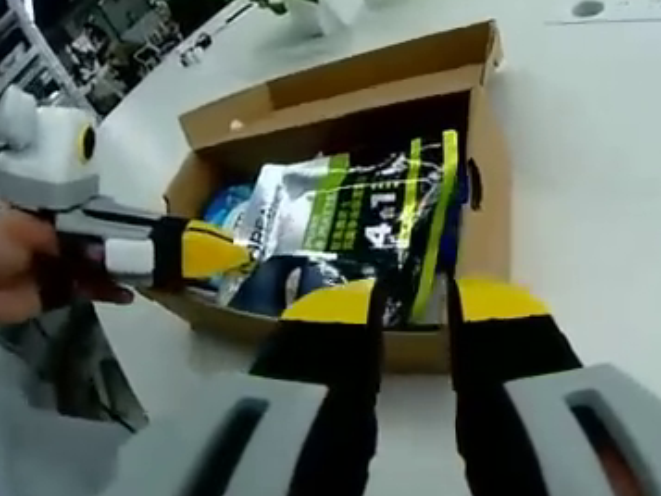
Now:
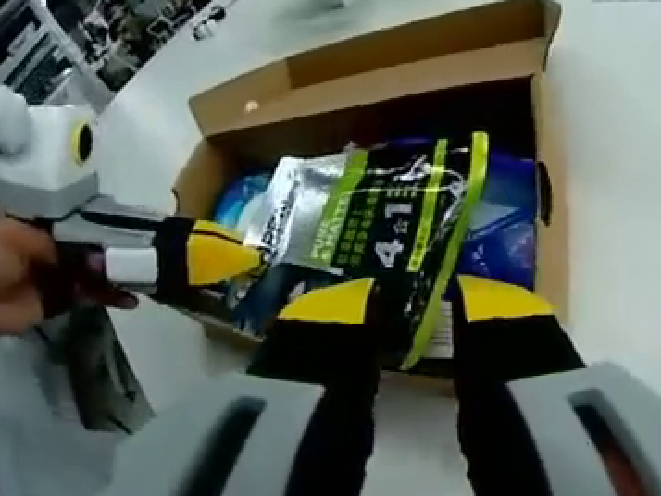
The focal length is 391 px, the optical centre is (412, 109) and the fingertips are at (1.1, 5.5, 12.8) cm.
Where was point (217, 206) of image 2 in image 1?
[204, 213]
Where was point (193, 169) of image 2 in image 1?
[182, 180]
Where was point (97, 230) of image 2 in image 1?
[98, 224]
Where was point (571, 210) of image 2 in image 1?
[515, 212]
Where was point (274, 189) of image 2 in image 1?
[261, 193]
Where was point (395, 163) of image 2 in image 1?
[375, 161]
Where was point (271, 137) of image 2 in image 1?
[254, 150]
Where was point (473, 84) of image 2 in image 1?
[427, 97]
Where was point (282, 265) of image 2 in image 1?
[274, 258]
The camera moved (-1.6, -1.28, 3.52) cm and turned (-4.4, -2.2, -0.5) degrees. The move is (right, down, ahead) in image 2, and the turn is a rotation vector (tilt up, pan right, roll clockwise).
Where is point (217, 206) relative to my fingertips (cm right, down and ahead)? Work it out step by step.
Same point in image 1: (204, 213)
Lens distortion: too large to triangulate
Depth by eye ≈ 31.0 cm
Right of the camera ≈ -17.4 cm
Down from the camera ≈ 8.7 cm
Offset = (right, down, depth) − fingertips = (-17.4, 8.7, 31.0) − (1.1, 5.5, 12.8) = (-18.5, 3.2, 18.2) cm
Would closing now pinch that exact spot? no
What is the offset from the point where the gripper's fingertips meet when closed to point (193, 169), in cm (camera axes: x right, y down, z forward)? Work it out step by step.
Same point in image 1: (182, 180)
Lens distortion: too large to triangulate
Depth by eye ≈ 29.8 cm
Right of the camera ≈ -19.0 cm
Down from the camera ≈ 5.2 cm
Offset = (right, down, depth) − fingertips = (-19.0, 5.2, 29.8) − (1.1, 5.5, 12.8) = (-20.1, -0.3, 17.0) cm
Would closing now pinch that exact spot? no
